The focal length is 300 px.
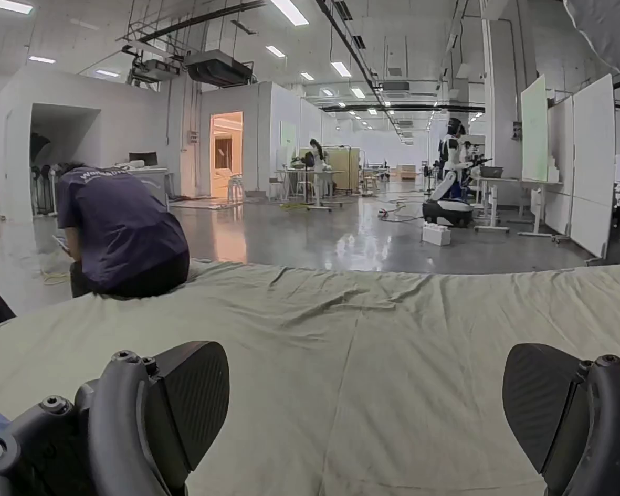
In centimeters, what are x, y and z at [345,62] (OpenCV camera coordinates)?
(74.6, -470.4, 659.8)

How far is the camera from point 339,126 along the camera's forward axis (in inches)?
281.57

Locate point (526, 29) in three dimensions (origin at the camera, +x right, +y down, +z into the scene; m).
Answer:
(4.247, -4.407, 3.766)

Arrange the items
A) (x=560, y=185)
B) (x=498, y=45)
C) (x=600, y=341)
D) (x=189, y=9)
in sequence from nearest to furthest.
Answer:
1. (x=600, y=341)
2. (x=560, y=185)
3. (x=498, y=45)
4. (x=189, y=9)

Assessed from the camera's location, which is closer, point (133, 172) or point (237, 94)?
point (133, 172)

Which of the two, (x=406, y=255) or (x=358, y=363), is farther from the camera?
(x=406, y=255)

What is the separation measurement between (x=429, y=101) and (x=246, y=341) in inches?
298.45

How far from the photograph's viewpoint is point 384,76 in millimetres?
6922

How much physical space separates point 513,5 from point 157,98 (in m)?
8.795

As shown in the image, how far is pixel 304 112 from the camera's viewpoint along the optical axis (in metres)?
7.512

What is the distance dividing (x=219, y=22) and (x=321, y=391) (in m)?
7.886

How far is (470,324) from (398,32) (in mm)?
7571

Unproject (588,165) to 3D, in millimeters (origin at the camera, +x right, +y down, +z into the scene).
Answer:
(2765, -755, 1999)

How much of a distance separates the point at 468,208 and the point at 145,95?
769.3 cm

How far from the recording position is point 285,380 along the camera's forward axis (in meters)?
0.497

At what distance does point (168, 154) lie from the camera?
690.9 centimetres

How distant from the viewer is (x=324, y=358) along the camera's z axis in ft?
1.830

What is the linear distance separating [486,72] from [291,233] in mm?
5048

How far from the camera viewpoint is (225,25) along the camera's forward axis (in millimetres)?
5705

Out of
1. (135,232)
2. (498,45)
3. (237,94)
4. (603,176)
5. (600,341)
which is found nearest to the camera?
(600,341)

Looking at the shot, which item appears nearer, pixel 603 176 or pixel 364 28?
pixel 603 176

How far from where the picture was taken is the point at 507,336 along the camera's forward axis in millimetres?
538

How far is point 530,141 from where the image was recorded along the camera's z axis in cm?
319.7
